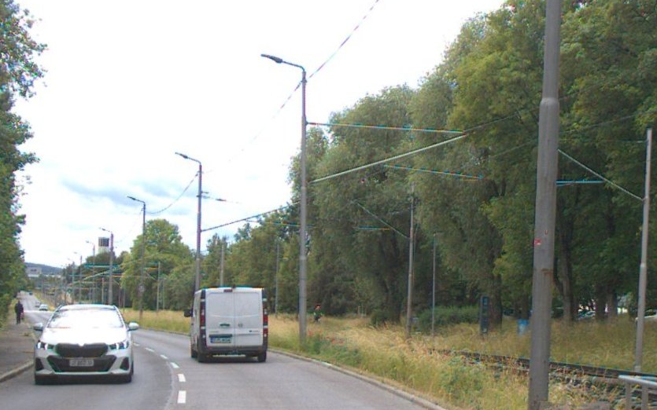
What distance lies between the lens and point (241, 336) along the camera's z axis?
33256mm

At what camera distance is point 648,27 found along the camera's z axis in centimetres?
4805

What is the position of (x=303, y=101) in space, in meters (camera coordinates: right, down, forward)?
(-0.78, -3.07, 40.21)

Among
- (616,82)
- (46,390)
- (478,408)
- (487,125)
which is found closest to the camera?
(478,408)

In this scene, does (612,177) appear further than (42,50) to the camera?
Yes

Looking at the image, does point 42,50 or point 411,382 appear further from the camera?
point 42,50

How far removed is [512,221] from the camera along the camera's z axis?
59479 mm

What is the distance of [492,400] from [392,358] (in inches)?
347

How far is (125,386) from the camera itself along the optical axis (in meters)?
24.7

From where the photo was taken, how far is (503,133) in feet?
196

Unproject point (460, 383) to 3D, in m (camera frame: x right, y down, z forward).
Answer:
(2.12, 2.72, 20.10)

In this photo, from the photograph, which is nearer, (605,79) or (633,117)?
(633,117)

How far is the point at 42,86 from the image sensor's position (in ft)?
123

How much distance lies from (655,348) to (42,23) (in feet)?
81.7

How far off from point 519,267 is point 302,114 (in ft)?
70.4

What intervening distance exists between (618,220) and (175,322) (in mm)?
29010

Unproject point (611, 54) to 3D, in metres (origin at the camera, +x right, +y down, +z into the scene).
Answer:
(10.54, -5.33, 47.30)

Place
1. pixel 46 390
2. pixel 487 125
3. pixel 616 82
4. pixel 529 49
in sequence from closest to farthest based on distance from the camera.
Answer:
pixel 46 390 < pixel 616 82 < pixel 529 49 < pixel 487 125

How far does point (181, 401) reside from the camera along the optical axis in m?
19.9

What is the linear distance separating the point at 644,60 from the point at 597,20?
4630 millimetres

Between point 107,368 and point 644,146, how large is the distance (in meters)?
27.5

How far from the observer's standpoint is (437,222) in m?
76.3

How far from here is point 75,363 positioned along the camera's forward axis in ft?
82.7
